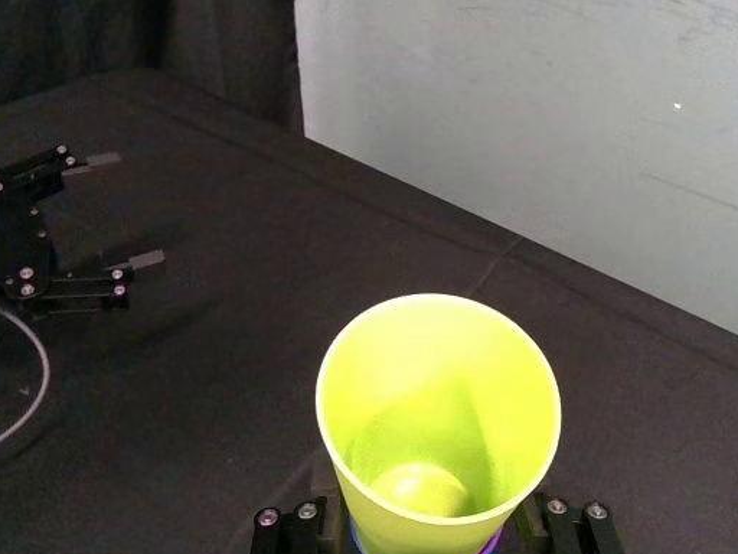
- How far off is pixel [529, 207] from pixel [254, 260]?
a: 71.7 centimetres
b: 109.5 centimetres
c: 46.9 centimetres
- c: 46.9 centimetres
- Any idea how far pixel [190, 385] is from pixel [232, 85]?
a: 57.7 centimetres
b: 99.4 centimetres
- a: 57.7 centimetres
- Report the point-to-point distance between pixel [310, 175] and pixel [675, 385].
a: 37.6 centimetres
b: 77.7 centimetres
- a: 37.6 centimetres
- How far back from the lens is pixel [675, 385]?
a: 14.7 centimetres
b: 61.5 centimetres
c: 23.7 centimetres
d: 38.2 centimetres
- d: 38.2 centimetres
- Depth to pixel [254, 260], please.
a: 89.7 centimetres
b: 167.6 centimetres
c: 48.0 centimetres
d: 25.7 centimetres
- c: 48.0 centimetres
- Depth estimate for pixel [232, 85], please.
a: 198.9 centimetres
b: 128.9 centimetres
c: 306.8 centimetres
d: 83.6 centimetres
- d: 83.6 centimetres
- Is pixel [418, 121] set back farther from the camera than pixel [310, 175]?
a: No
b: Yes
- b: Yes
